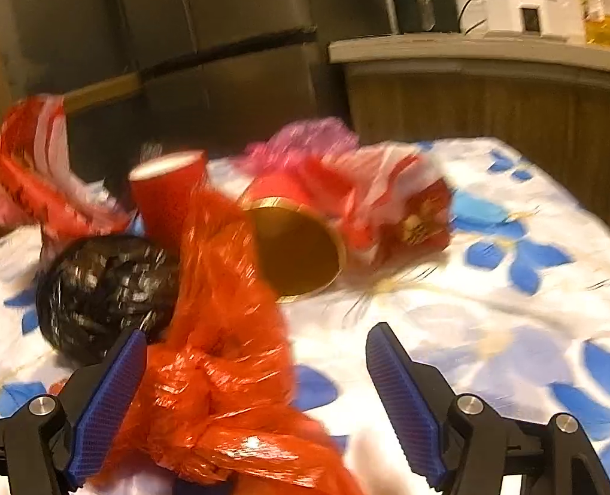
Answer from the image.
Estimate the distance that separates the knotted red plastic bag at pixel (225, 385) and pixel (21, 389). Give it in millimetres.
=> Estimated: 144 mm.
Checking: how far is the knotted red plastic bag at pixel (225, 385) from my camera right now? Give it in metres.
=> Roughly 0.121 m from the viewpoint.
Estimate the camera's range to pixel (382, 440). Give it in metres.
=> 0.145 m from the camera.
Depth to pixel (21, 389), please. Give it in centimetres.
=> 15.7 cm.
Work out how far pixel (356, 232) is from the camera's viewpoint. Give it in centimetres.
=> About 21.2 cm.
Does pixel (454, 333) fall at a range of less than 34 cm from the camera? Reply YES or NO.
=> YES
